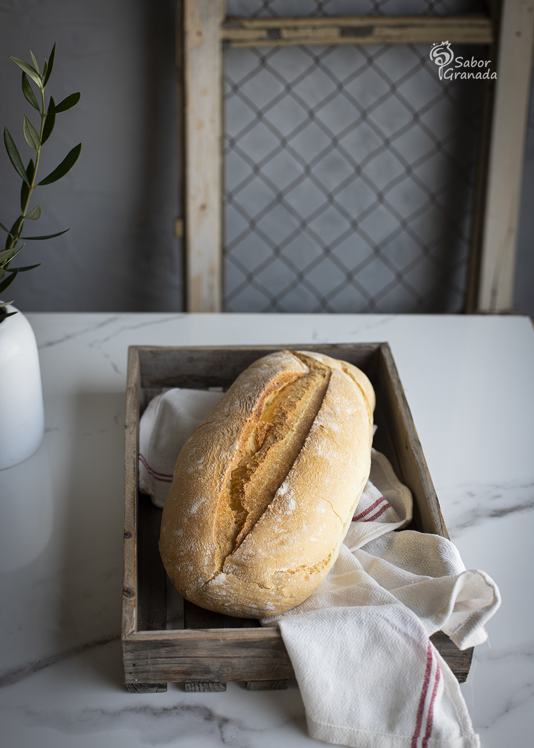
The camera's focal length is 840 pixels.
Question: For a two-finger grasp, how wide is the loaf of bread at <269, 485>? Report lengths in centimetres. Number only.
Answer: 16.4

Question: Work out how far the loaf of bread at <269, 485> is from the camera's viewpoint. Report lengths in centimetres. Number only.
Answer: 75.5

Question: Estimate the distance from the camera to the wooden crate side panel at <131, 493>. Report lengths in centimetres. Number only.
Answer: 75.8

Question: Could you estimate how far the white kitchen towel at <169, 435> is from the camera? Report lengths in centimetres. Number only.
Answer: 91.0

